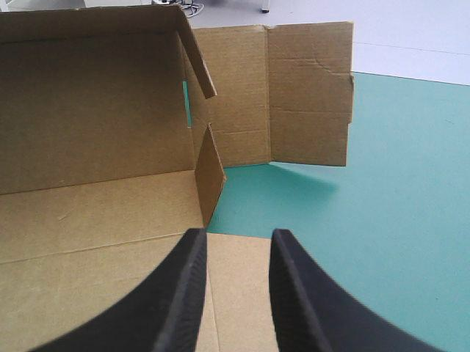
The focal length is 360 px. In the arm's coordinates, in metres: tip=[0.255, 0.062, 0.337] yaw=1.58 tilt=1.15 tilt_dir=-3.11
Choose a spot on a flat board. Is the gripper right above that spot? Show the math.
Flat board: pixel (96, 221)
Where the gripper would land: below the image
Error right in the image ≈ -0.171 m
Error up in the image ≈ 0.184 m
Image right, in the arm's axes = (cos(yaw), sin(yaw)) = (cos(1.58), sin(1.58)) = (-0.009, 1.000)
Image up, in the arm's axes = (-sin(yaw), cos(yaw)) = (-1.000, -0.009)
Move = error right * image right + error up * image up = -0.171 * (-0.009, 1.000) + 0.184 * (-1.000, -0.009) = (-0.182, -0.173) m
Goal = tip + move = (0.255, 0.062) + (-0.182, -0.173) = (0.073, -0.111) m
Distance to move = sqrt((-0.182)^2 + (-0.173)^2) = 0.251 m
Lined up (within 0.02 m)? 0.251 >= 0.02, so no
